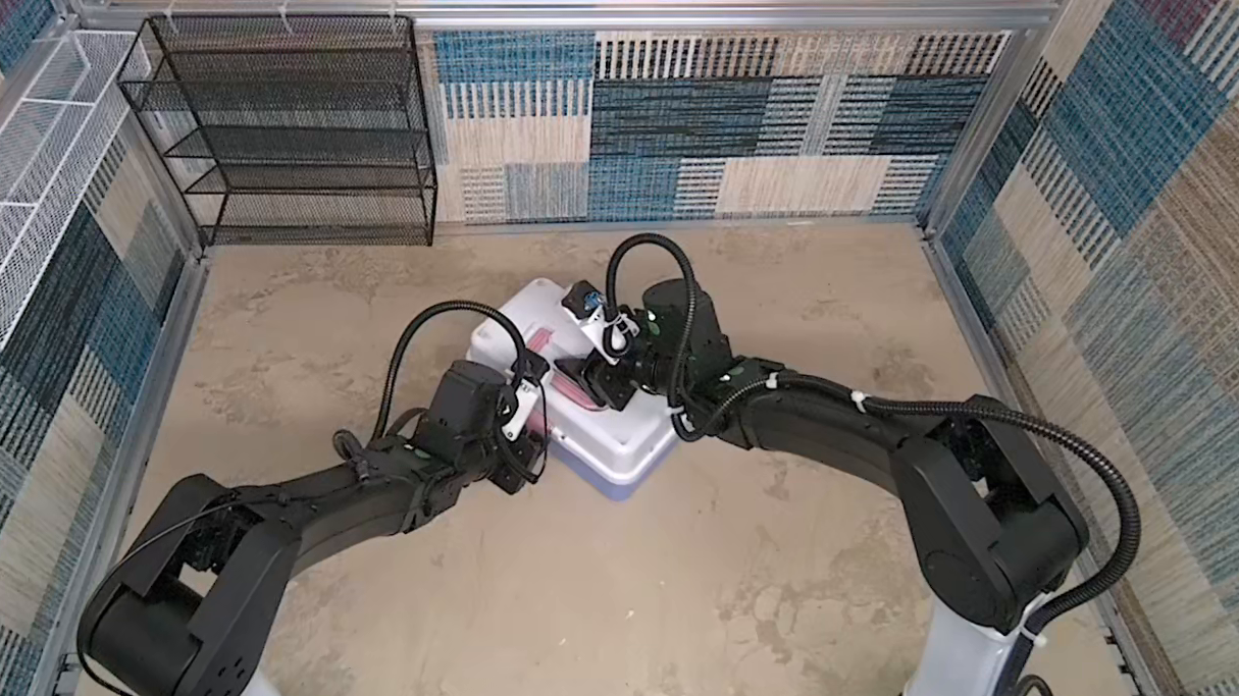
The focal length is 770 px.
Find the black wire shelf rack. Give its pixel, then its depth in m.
(277, 130), 1.129 m
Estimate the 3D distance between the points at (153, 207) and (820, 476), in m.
1.021
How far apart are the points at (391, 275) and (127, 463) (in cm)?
43.7
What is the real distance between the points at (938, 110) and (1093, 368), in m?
0.413
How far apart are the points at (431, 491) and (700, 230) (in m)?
0.736
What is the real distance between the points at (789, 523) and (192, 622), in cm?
69.7
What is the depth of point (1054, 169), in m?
0.989
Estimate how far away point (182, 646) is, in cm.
45.4
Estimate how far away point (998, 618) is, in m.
0.508
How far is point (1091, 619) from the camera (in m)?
0.852
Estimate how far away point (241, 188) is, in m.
1.176
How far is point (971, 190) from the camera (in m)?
1.181
